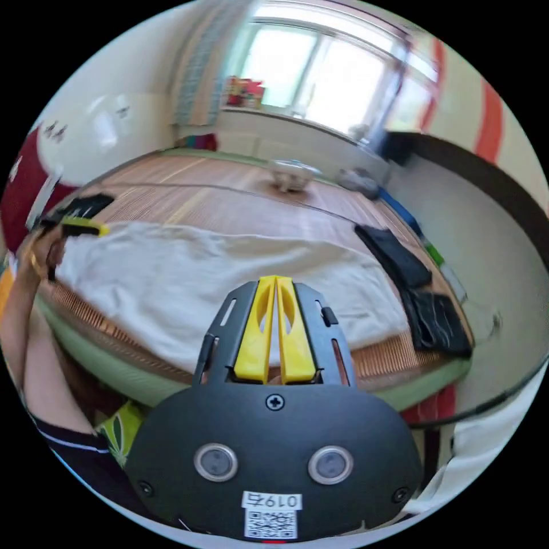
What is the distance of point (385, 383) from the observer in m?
0.355

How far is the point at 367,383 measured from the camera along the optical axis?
357 millimetres

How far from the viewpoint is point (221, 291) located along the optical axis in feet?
1.421

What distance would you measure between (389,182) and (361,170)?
1.477ft

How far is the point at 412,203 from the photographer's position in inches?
51.12

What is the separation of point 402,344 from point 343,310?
28.4 centimetres

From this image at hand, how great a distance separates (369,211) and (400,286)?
39.96 inches

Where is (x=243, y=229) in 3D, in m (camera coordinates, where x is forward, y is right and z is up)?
(0.693, -0.154, 0.225)

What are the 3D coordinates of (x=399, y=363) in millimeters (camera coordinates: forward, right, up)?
(398, 405, -279)

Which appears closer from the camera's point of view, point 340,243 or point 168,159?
point 340,243

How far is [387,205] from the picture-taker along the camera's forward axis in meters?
1.486

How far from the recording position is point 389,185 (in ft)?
5.224

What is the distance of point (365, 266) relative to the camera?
2.144 ft

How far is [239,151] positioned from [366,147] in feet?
4.947

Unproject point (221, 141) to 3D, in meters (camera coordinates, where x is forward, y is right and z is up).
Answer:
(1.384, -0.647, 1.585)

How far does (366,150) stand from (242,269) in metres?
2.076

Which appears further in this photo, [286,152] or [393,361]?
[286,152]

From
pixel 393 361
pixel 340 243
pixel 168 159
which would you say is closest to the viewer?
pixel 393 361

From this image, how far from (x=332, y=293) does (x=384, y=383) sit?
340 millimetres

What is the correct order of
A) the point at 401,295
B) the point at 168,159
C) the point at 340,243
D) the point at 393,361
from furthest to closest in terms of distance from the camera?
the point at 168,159, the point at 340,243, the point at 401,295, the point at 393,361

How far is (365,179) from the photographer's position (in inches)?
60.33

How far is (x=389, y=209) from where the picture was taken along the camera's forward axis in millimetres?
1456
